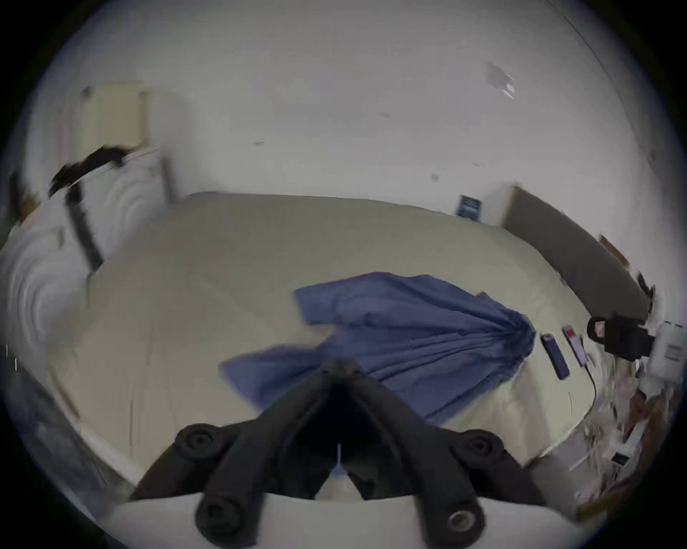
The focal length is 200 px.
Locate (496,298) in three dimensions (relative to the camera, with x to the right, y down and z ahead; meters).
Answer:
(0.452, 0.068, 0.490)

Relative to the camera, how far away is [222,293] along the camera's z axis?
0.38 m

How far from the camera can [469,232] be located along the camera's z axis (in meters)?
0.86

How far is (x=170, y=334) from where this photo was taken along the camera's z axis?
0.28 meters

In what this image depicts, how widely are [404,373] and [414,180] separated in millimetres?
1055

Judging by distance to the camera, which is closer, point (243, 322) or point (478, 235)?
point (243, 322)

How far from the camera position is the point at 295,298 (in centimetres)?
40.4

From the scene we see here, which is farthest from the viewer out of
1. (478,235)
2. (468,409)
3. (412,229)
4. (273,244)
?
(478,235)

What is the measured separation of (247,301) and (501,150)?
5.008 ft

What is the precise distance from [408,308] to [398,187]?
0.88 metres

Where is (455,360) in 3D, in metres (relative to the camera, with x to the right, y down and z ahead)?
(0.202, 0.155, 0.312)

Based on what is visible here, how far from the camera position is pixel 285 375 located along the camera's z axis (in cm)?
27.3

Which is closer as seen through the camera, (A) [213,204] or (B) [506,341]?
(B) [506,341]

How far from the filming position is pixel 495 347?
1.109ft

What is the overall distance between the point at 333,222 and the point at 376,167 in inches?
19.97

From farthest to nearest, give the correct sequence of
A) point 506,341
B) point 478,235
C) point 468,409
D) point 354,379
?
point 478,235
point 506,341
point 468,409
point 354,379

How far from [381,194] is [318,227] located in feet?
1.89

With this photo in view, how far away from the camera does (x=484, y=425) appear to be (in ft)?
0.74

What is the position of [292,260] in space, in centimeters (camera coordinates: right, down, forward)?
(-13.2, -3.9, 50.6)

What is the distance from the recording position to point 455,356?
0.32 m

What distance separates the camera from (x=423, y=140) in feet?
2.87

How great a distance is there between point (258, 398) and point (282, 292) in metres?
0.22

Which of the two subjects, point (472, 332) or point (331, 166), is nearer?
point (472, 332)
